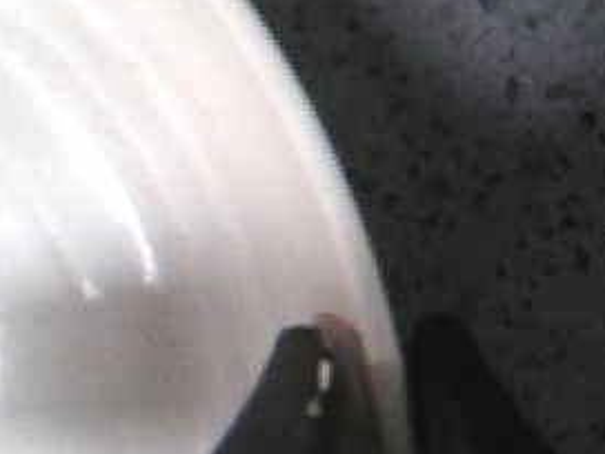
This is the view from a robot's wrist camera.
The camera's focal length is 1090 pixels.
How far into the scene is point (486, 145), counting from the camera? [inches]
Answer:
About 5.2in from the camera.
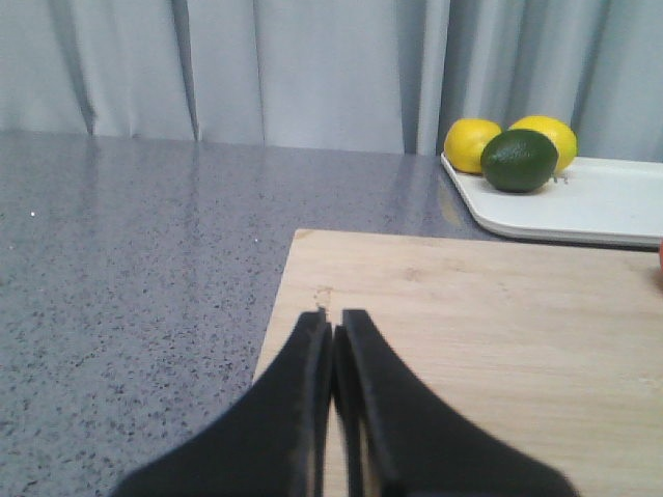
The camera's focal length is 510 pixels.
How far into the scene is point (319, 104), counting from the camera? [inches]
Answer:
About 26.2in from the camera.
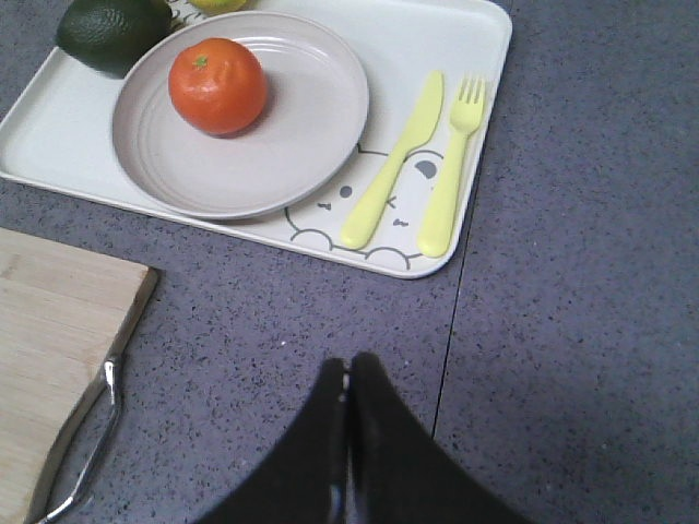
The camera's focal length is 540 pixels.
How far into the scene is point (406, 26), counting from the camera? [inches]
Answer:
About 18.6in from the camera.
